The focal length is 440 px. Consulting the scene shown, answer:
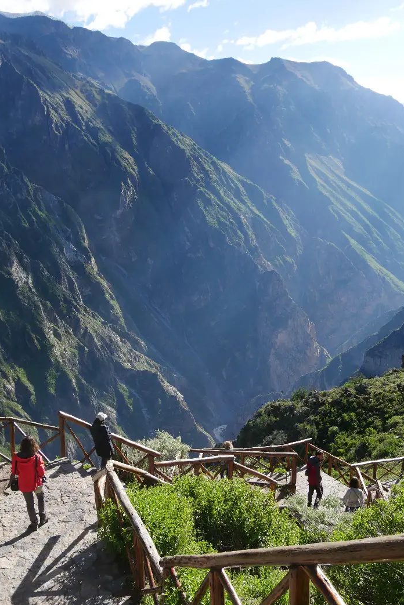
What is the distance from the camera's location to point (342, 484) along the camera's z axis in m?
12.7

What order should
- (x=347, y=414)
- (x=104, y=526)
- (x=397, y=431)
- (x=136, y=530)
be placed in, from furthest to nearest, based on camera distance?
1. (x=347, y=414)
2. (x=397, y=431)
3. (x=104, y=526)
4. (x=136, y=530)

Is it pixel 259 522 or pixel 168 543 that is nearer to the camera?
pixel 168 543

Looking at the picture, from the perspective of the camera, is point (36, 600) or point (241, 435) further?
point (241, 435)

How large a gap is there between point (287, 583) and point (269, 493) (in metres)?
5.59

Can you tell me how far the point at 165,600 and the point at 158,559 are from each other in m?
0.33

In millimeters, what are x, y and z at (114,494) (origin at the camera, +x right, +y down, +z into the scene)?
(-1193, 2619, 5855)

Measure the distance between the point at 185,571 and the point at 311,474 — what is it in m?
6.88

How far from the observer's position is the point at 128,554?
5.05 meters

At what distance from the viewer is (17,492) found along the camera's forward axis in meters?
8.16

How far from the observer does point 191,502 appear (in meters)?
6.55

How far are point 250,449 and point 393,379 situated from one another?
1793 centimetres

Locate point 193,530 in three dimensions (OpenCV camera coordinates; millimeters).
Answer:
(-116, 3130, 5908)

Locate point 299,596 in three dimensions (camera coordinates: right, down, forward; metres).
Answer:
(0.51, 1.54, 2.27)

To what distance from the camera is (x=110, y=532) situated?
5.45 meters

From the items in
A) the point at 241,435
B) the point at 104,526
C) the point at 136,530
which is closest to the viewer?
the point at 136,530

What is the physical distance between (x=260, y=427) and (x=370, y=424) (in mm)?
8012

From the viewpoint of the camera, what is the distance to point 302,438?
2180cm

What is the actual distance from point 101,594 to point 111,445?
3.47 m

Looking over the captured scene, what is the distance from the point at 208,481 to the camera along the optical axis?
290 inches

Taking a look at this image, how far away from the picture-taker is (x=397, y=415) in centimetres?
1977

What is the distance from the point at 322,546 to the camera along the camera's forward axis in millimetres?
2061

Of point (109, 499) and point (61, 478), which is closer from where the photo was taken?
point (109, 499)
